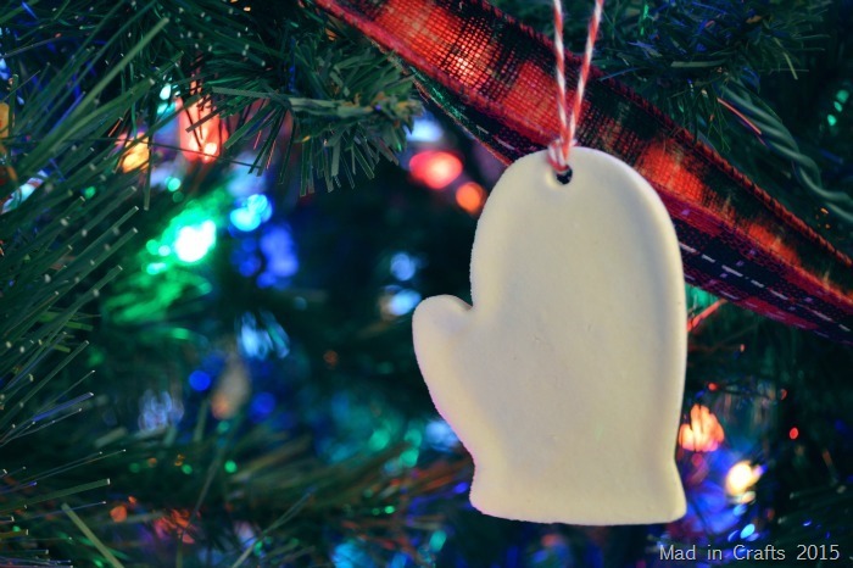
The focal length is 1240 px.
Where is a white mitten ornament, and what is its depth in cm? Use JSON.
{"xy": [567, 349], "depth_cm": 25.2}
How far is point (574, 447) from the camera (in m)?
0.253
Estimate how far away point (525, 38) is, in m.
0.252
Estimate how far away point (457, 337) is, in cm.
26.2
